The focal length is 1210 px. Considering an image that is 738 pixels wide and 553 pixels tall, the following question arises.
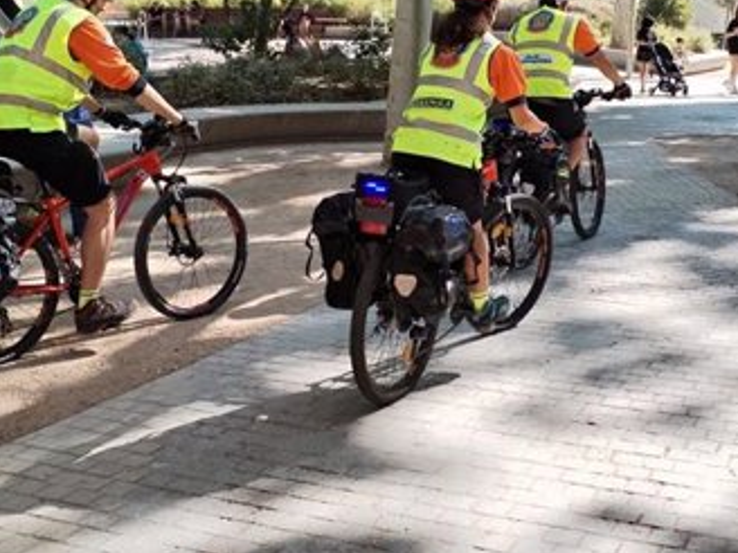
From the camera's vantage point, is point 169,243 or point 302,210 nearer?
point 169,243

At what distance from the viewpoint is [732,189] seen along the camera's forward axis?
35.0 ft

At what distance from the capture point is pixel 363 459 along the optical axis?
4678 millimetres

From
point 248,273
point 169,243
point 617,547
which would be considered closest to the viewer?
point 617,547

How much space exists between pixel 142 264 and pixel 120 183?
45 cm

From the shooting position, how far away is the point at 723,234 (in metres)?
8.72

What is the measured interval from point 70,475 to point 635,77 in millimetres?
25652

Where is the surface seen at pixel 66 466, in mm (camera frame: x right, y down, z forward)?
(-1130, 707, 4706)

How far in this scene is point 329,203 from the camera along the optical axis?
510 centimetres

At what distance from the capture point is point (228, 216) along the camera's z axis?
6.86 meters

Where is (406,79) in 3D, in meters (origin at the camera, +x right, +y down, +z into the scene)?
(0.28, -1.51, 9.20)

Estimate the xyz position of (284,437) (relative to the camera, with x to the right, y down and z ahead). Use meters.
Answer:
(-0.33, 0.64, 4.94)

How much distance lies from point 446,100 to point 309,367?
1.47 metres

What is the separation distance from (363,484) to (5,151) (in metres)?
2.49

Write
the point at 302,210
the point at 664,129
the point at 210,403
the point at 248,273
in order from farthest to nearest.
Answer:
the point at 664,129
the point at 302,210
the point at 248,273
the point at 210,403

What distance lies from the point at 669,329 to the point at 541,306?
776 mm

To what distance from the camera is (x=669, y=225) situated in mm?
9060

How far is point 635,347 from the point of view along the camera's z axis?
6003mm

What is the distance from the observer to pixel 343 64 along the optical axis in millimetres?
17881

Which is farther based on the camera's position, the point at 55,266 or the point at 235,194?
the point at 235,194

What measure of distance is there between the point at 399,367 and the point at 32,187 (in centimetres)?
516

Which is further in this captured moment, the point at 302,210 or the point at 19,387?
the point at 302,210

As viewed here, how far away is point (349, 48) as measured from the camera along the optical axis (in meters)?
21.7
